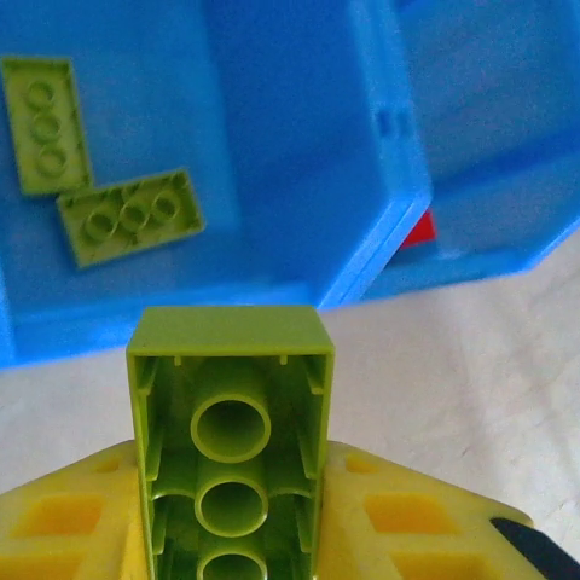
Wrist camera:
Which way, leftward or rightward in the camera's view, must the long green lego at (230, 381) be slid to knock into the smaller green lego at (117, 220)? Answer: leftward
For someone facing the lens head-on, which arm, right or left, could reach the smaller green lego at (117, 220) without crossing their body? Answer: right
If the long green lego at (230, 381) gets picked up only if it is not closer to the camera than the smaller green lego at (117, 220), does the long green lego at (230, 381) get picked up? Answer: no
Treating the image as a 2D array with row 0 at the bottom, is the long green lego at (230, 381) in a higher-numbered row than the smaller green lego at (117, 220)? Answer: no
